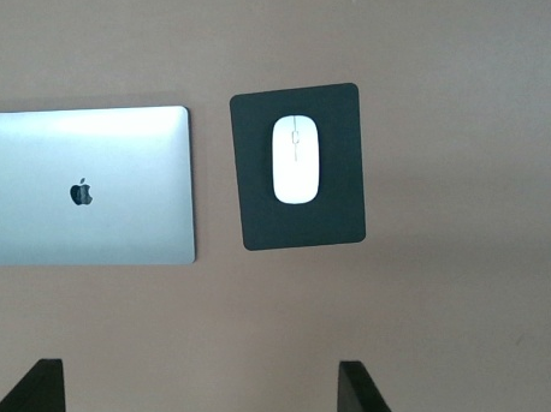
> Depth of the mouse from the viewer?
588 millimeters
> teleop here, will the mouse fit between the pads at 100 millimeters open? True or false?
true
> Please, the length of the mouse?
111 millimeters
